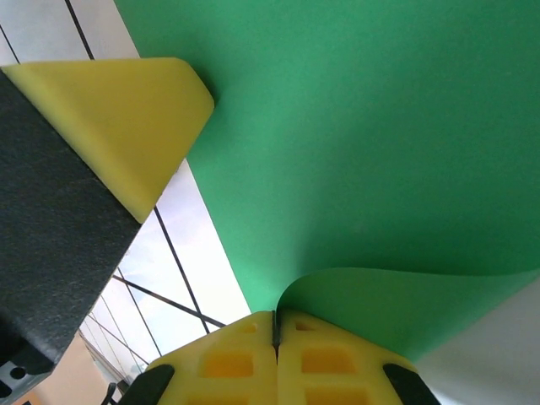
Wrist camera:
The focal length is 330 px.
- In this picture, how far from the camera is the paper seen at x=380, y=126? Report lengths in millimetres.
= 62
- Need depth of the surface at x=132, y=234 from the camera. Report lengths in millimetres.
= 68
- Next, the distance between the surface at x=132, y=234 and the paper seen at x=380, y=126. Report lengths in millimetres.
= 53
